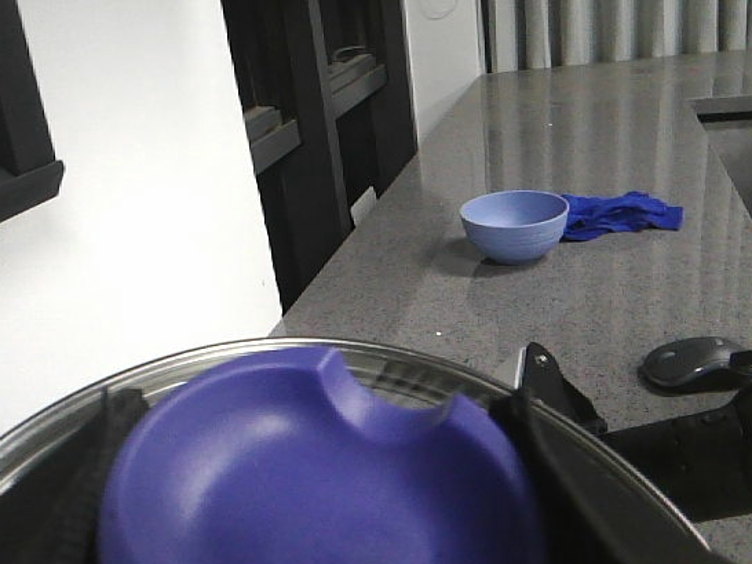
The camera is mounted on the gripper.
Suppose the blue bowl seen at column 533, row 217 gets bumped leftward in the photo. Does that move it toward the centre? Yes
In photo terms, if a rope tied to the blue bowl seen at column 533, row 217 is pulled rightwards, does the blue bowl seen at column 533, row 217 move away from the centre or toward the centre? Away from the centre
